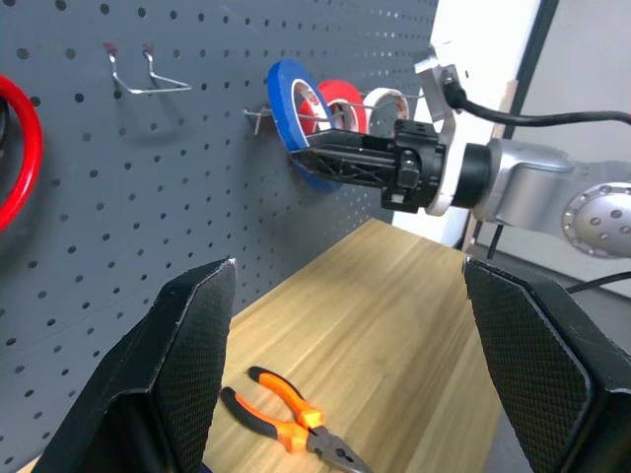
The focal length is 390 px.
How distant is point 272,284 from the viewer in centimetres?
48.9

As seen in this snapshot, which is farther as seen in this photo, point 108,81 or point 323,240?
point 323,240

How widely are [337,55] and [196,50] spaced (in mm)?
213

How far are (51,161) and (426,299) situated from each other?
42.9cm

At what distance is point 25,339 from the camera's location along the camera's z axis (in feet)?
0.90

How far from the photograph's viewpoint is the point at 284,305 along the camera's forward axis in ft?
1.53

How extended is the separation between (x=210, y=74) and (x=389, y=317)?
12.82 inches

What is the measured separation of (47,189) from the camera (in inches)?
9.67

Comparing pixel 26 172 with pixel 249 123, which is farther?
pixel 249 123

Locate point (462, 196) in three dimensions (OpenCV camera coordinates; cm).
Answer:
(11.6, -3.2, 30.4)

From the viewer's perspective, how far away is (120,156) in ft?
0.91

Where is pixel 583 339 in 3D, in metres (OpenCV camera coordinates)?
(0.046, 0.017, 0.065)

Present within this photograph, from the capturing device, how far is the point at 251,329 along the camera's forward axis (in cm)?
42.8

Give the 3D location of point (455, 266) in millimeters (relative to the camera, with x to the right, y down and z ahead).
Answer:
(213, 44, 586)

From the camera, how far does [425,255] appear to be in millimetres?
603

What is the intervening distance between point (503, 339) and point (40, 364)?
0.33m

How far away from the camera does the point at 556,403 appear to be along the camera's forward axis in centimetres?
6.5

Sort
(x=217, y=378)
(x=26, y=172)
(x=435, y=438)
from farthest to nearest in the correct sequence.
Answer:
(x=435, y=438) → (x=26, y=172) → (x=217, y=378)

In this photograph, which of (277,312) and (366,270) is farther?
(366,270)

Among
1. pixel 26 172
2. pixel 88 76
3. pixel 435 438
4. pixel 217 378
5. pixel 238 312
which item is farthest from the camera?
pixel 238 312

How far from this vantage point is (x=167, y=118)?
29.7 cm

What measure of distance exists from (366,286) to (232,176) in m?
0.23
